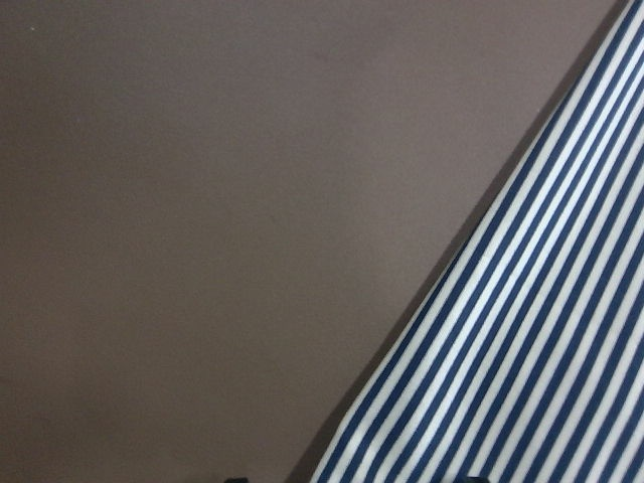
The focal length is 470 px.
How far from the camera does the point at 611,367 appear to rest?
0.16m

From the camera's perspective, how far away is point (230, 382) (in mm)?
167

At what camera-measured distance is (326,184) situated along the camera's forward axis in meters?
0.18

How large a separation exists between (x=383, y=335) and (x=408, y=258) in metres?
0.03

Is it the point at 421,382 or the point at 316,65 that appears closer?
the point at 421,382

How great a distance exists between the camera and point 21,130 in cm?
18.4

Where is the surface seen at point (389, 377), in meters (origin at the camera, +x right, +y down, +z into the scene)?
(0.024, 0.047, 0.164)

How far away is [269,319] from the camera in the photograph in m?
0.17

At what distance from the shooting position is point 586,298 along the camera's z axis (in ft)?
0.54

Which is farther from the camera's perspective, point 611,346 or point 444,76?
point 444,76

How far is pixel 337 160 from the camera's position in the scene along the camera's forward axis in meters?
0.18

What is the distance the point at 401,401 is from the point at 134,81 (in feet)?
0.52

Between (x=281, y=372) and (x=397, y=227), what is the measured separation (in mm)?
67

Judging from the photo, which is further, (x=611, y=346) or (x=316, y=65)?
(x=316, y=65)

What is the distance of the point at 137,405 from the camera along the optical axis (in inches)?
6.55

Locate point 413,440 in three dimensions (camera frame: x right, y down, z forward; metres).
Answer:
(0.031, 0.067, 0.160)

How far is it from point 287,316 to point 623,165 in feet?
0.44

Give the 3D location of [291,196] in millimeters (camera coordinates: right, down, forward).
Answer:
(-12, -18, 176)

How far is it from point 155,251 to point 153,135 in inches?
1.79

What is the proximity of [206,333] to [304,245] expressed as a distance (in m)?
0.05

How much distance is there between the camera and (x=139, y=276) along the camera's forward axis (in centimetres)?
17.3
